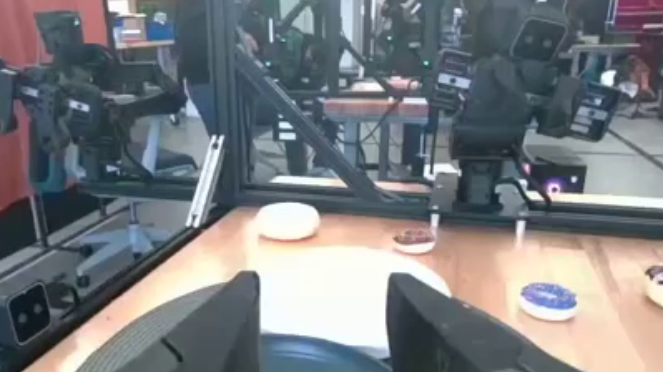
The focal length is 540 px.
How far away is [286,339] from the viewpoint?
0.40 metres

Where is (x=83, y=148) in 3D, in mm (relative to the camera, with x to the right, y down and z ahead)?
(-399, -61, 836)

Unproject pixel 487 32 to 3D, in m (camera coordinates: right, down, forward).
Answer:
(0.170, -0.169, 0.627)

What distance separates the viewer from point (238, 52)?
75.2cm

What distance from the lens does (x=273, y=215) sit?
0.71m

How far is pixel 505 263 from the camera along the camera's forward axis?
61.7cm

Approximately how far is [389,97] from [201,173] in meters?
1.26

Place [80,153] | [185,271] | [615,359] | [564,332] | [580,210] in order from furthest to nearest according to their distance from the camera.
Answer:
[80,153], [580,210], [185,271], [564,332], [615,359]

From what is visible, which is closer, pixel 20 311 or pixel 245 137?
pixel 20 311

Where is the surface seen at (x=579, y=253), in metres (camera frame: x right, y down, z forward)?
(0.282, 0.078, 0.647)

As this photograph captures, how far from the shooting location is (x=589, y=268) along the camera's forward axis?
610 mm

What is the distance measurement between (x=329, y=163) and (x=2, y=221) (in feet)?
6.99

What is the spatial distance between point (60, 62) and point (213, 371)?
2.802 feet

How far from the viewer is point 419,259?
0.62 meters

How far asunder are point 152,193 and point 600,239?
62.8cm

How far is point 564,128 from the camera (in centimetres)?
57.1

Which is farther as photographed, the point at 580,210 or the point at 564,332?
the point at 580,210

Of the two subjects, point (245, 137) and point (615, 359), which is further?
point (245, 137)

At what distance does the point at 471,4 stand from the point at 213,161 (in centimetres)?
38.7

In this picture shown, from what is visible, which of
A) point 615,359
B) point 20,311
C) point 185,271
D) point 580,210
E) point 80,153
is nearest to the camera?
point 20,311

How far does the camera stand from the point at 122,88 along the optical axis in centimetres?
87.2

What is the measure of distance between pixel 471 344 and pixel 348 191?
0.73m

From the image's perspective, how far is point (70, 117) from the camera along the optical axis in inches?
30.88
